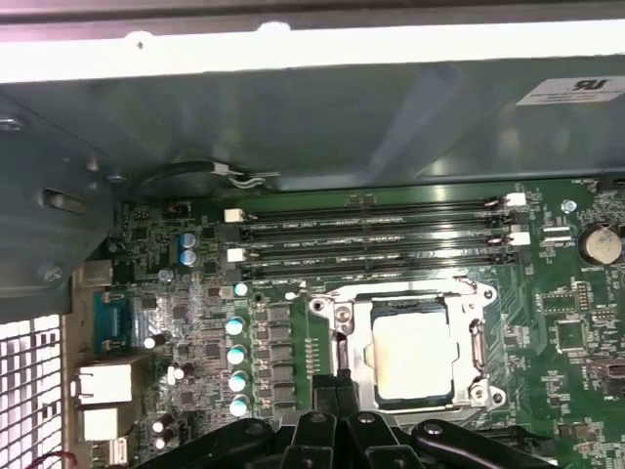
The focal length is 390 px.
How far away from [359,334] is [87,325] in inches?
5.36

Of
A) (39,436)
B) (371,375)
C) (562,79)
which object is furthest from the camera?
(371,375)

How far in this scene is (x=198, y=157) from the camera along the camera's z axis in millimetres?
157

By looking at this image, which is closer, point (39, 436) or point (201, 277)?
point (39, 436)

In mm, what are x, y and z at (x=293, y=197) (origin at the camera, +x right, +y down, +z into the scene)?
(-9, -22, 215)

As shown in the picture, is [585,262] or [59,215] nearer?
[59,215]

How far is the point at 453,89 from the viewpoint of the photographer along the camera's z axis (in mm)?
106

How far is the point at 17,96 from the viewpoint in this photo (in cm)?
9.2

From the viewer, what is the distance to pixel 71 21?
6.7 cm

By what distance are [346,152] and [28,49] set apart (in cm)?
11.6

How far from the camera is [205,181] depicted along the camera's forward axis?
0.609ft

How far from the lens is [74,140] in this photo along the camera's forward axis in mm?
122

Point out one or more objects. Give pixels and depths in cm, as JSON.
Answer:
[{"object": "cpu cover", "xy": [479, 346], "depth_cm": 20.5}, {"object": "grey case wall", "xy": [294, 117], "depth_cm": 12.4}, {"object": "green motherboard", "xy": [294, 333], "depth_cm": 20.9}]

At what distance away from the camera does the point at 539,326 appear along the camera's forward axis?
0.214m

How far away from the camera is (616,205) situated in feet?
0.725

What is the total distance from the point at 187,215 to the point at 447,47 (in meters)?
0.173

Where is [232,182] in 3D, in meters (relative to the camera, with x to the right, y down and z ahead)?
(-0.039, -0.028, 0.194)

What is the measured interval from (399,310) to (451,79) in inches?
5.21
